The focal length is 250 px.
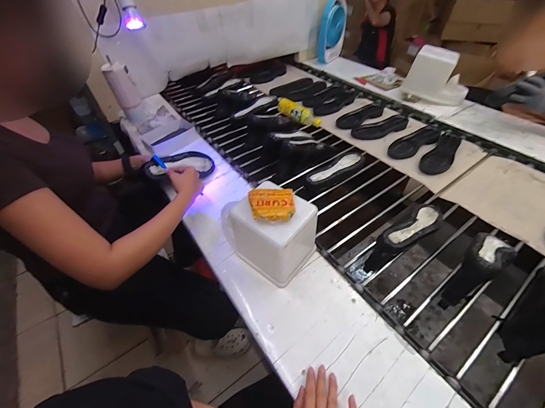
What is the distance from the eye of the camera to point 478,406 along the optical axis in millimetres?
448

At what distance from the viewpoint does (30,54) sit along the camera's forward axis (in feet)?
1.847

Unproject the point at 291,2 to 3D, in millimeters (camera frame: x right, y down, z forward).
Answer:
(95, -1034, 1306)

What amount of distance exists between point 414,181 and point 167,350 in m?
1.301

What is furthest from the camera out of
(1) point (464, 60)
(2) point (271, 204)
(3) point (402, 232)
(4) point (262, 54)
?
(1) point (464, 60)

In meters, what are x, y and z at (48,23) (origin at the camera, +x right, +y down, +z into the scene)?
(-0.474, -0.383, 0.539)

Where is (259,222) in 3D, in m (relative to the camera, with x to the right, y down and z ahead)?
(-0.025, 0.036, 0.499)

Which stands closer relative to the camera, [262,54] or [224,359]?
[224,359]

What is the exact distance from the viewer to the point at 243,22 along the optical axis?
1.238m

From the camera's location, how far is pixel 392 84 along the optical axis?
1.269 meters

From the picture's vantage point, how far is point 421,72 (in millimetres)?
1091

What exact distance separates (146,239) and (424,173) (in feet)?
2.872

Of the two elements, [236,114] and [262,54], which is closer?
[236,114]

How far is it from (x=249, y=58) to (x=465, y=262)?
1347mm

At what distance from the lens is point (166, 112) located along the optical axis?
111.0 cm

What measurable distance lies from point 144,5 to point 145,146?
49.3 centimetres

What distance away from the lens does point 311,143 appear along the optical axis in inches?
34.72

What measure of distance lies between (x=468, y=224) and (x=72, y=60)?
123.1 cm

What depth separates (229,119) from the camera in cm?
111.6

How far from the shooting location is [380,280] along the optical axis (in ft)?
2.554

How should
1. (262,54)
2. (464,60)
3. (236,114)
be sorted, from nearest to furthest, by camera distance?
(236,114), (262,54), (464,60)

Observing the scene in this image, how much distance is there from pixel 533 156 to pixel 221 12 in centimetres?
136.0

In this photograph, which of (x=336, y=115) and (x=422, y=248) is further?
(x=336, y=115)
